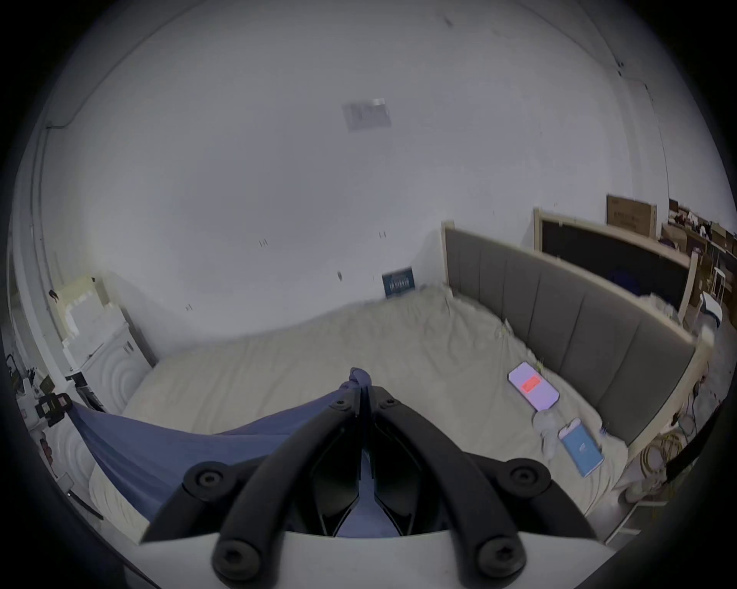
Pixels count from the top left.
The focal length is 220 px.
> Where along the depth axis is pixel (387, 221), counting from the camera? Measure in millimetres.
1100 mm from the camera.
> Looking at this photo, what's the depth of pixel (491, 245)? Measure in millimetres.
715 mm, roughly.
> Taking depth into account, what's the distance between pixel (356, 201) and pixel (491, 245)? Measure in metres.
0.670 m or so.
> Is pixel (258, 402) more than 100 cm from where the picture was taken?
no
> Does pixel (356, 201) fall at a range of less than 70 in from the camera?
yes
